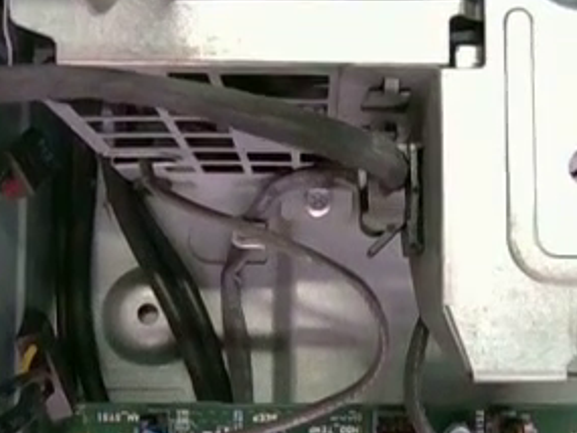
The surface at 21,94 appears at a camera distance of 0.11m.
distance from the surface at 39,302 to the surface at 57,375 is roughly 0.03m
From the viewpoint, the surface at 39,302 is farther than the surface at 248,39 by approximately 0.07m.
